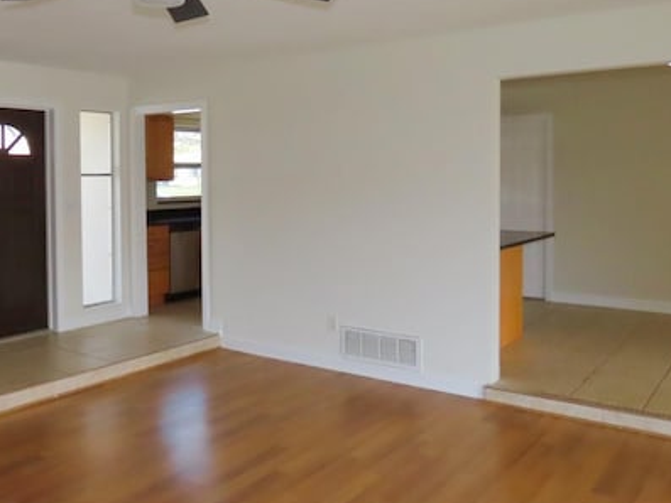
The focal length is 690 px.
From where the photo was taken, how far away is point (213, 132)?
5593 mm

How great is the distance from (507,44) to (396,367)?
2279 millimetres

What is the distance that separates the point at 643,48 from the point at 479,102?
0.95 metres

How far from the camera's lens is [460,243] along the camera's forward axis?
15.2ft

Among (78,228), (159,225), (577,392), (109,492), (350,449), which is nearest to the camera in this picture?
(109,492)

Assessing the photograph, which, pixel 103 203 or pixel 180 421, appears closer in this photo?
pixel 180 421

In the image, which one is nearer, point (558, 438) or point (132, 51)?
point (558, 438)

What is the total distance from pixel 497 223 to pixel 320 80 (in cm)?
166

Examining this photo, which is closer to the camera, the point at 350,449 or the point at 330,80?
the point at 350,449

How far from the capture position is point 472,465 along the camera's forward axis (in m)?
3.64

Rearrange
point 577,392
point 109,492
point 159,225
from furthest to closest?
1. point 159,225
2. point 577,392
3. point 109,492

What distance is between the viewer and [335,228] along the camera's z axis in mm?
5127

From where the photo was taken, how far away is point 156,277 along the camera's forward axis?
6983 millimetres

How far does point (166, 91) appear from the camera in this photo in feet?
19.0

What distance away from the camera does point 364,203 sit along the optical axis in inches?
196

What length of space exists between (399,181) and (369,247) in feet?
1.73

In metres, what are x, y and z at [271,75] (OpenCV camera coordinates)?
(-0.50, -1.38, 5.27)

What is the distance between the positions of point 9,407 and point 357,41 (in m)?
3.28

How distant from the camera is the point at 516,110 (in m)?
7.37

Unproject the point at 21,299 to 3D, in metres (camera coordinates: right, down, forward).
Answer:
(-2.61, 0.40, 5.51)

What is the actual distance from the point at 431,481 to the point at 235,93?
3.35m

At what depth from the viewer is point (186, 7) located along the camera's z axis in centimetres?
235

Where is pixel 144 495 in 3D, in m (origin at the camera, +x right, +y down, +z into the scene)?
(-0.88, 1.12, 3.17)
